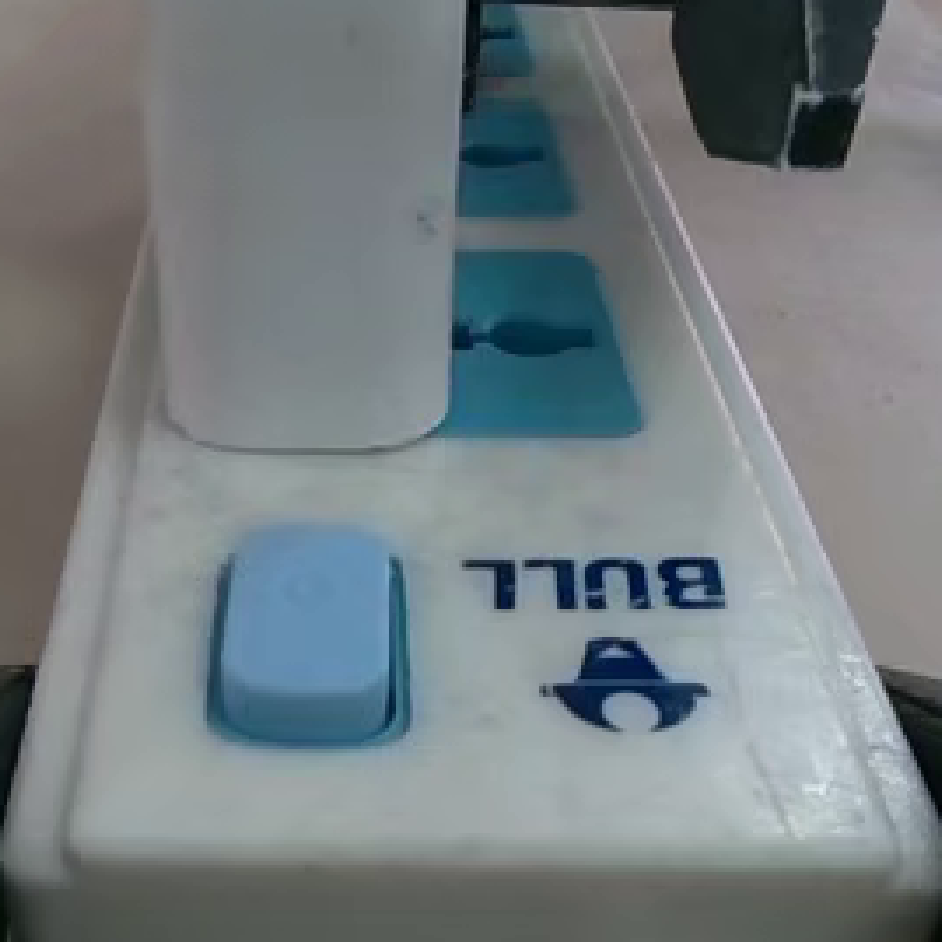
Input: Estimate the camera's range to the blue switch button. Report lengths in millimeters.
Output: Depth: 92mm.
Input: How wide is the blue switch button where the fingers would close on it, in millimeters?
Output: roughly 12mm
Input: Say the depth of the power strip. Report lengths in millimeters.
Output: The camera is 86mm from the power strip.
